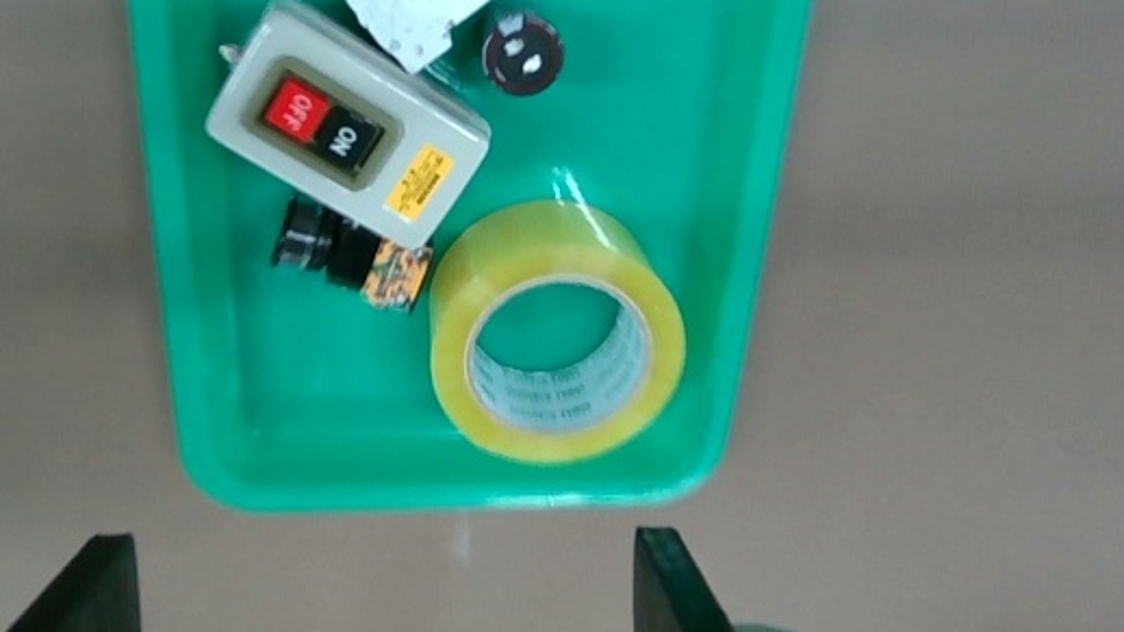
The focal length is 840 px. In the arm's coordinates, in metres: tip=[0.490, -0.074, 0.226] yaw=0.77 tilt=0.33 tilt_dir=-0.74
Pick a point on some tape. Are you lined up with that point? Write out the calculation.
Tape: pixel (560, 333)
Where the gripper would land: (404, 202)
Offset right in the picture ~ 0.072 m
Offset up in the picture ~ -0.094 m
Picture right, in the arm's axes = (cos(yaw), sin(yaw)) = (cos(0.77), sin(0.77)) = (0.718, 0.696)
Picture up, in the arm's axes = (-sin(yaw), cos(yaw)) = (-0.696, 0.718)
Move = offset right * picture right + offset up * picture up = 0.072 * (0.718, 0.696) + (-0.094) * (-0.696, 0.718) = (0.117, -0.017) m
Target = tip + move = (0.490, -0.074) + (0.117, -0.017) = (0.607, -0.091) m
Length of the move = sqrt(0.117**2 + (-0.017)**2) = 0.118 m
Lined up (within 0.02 m)? 0.118 >= 0.02, so no
